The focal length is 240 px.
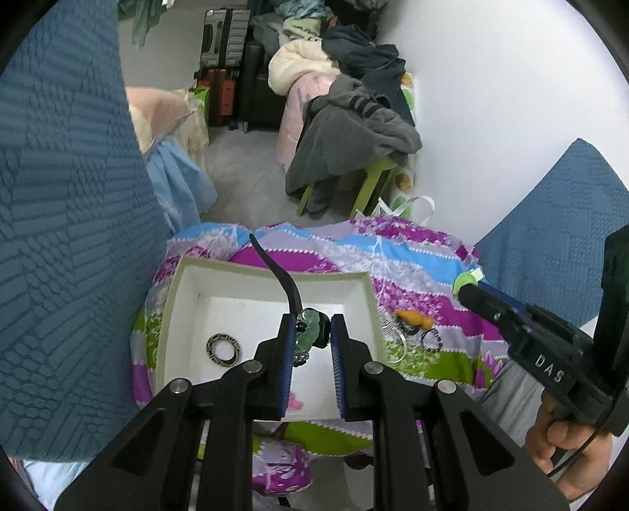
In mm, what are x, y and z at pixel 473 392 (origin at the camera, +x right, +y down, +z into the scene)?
(313, 258, 336)

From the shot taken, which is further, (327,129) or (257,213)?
(257,213)

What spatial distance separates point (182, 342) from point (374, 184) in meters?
0.732

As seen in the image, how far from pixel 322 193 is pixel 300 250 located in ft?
2.037

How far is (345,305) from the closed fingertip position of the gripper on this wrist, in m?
0.256

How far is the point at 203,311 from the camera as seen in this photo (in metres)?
0.334

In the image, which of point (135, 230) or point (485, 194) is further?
point (485, 194)

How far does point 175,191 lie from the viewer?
420mm

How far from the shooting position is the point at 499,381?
0.329 metres

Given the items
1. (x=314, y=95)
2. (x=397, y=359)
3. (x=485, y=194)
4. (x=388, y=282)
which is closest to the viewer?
(x=397, y=359)

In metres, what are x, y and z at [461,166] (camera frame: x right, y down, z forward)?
(0.504, -0.312, 0.658)

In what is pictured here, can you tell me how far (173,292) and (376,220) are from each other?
499 mm

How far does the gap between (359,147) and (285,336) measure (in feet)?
2.303

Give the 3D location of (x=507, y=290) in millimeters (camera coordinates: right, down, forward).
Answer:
(493, 79, 456)

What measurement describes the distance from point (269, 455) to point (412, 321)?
31.3 centimetres

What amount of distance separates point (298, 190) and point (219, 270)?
0.822 metres

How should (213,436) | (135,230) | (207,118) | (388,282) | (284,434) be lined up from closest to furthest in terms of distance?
1. (213,436)
2. (135,230)
3. (284,434)
4. (388,282)
5. (207,118)

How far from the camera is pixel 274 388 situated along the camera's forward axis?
7.0 centimetres

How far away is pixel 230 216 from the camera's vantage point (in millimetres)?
978

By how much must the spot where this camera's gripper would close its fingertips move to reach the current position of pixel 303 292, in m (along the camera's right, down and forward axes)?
(-0.011, 0.012, 0.206)

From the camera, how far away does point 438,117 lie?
0.717 metres

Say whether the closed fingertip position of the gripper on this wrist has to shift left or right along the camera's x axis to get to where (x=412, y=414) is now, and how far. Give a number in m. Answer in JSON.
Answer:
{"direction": "right", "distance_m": 0.028}

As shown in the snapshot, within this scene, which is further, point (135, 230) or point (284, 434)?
point (284, 434)

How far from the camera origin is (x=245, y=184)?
111.2cm

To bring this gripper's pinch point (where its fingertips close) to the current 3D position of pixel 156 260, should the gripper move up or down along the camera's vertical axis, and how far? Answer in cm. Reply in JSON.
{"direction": "up", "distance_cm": 3.3}

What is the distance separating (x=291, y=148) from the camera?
1075 millimetres

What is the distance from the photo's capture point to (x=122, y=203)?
0.664 feet
